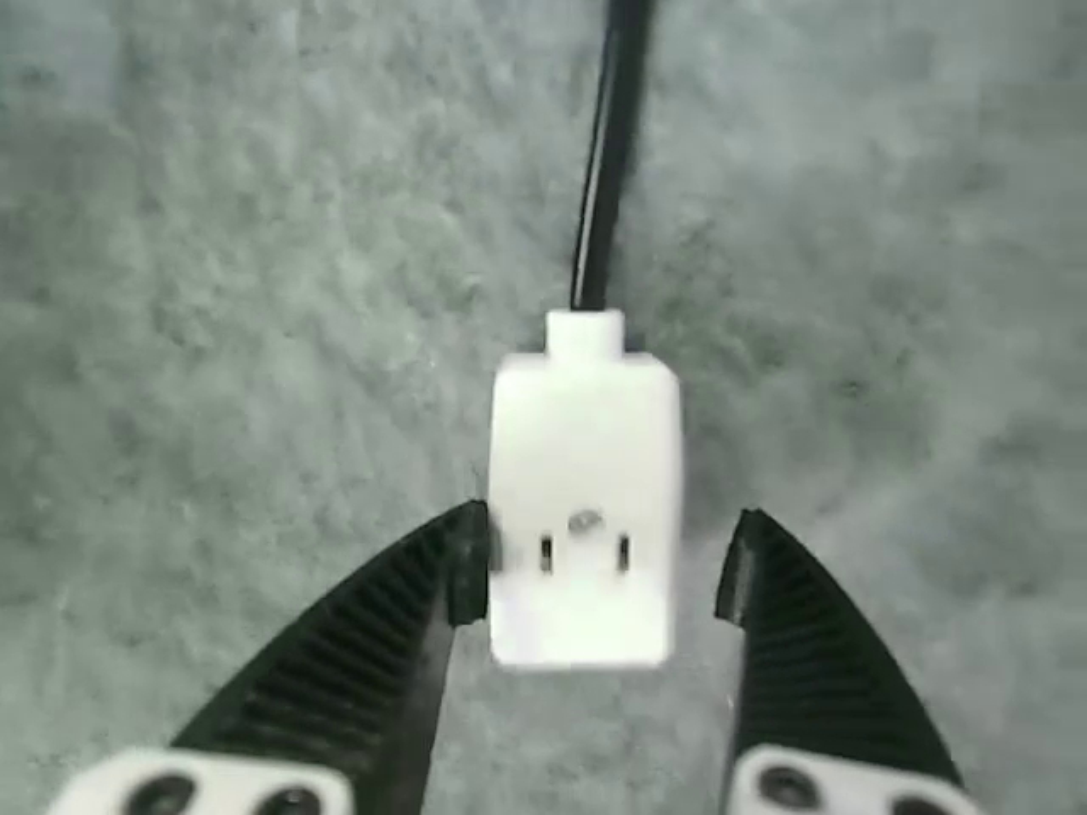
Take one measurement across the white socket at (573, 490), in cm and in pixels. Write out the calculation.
Actual size ~ 3.0 cm
Edges: (488, 490), (681, 490)
Size in pixels = 681 - 488 = 193 px
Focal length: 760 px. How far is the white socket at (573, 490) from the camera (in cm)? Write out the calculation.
Distance = focal length * actual size / size in pixels = 760 * 3.0 / 193 = 11.8 cm
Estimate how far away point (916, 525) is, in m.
0.14
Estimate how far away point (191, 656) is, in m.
0.17
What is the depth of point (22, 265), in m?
0.12
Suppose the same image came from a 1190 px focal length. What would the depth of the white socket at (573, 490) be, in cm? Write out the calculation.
Distance = focal length * actual size / size in pixels = 1190 * 3.0 / 193 = 18.5 cm
